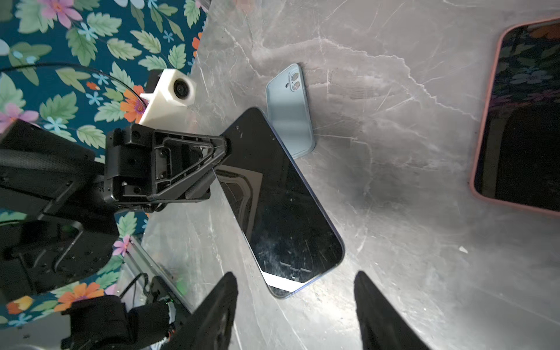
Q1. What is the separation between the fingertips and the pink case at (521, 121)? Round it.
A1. Something like 22 cm.

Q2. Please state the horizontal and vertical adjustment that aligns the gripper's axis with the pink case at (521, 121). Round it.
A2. You'd move 19 cm to the right and 5 cm up.

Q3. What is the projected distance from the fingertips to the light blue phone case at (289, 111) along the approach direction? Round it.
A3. 27 cm from the fingertips.

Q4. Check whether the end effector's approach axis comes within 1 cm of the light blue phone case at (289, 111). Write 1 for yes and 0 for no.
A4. 0

